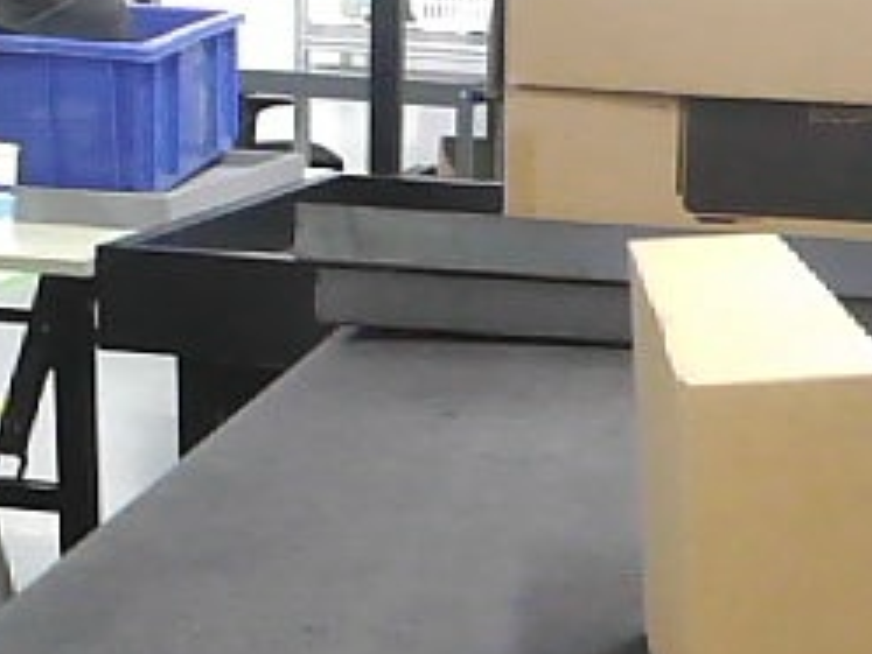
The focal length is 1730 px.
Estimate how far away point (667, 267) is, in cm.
52.9
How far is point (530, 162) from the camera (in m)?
1.064
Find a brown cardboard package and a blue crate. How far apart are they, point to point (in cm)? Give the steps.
Brown cardboard package: pixel (772, 407), depth ~ 38.1 cm
Blue crate: pixel (103, 117), depth ~ 170.7 cm
Gap across the image ~ 63.5 cm
Depth gap = 170.7 - 38.1 = 132.6 cm
Distance = sqrt(gap across the image**2 + depth gap**2) = sqrt(63.5**2 + 132.6**2) = 147.0 cm
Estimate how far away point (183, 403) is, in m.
1.167
